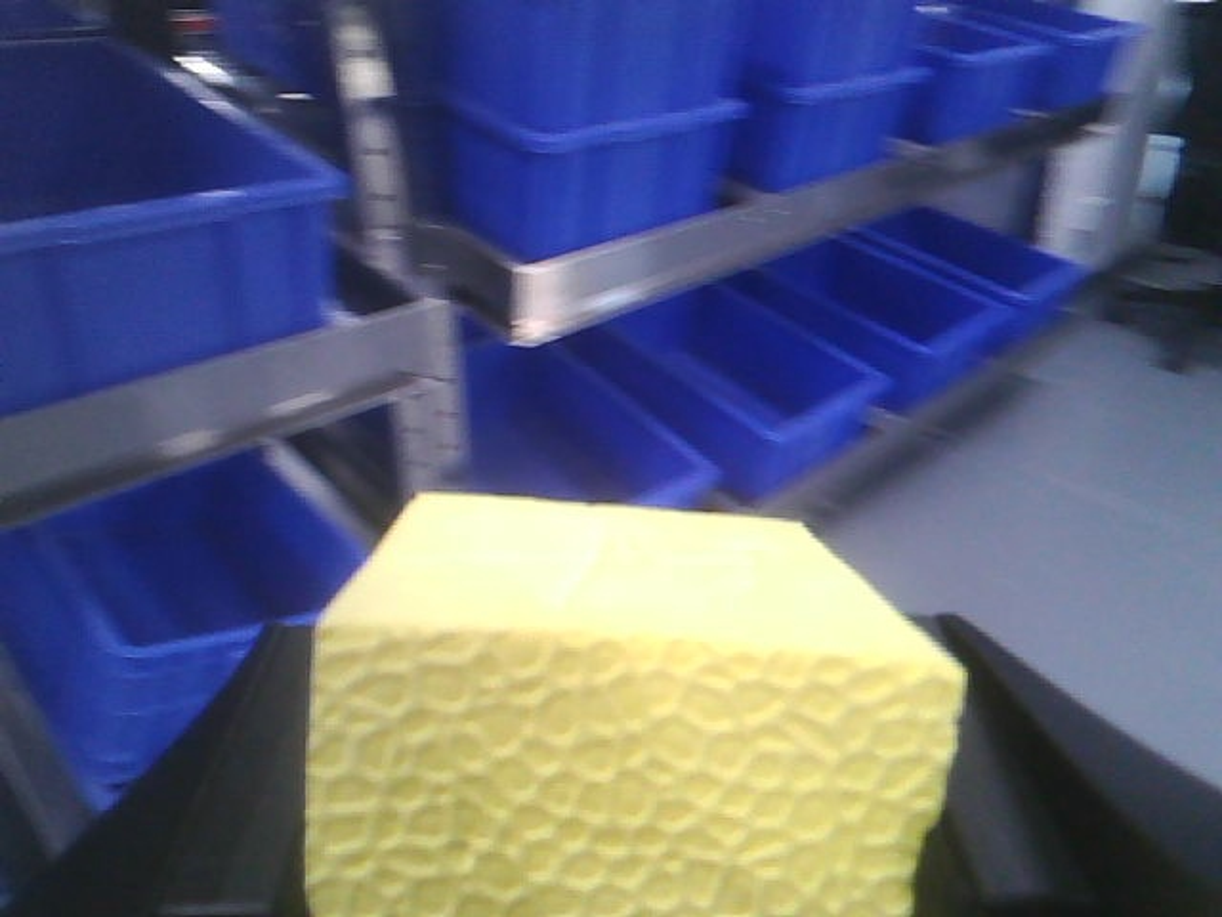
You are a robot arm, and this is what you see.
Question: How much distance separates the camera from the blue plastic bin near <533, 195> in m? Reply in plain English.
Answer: Maybe 1.035 metres.

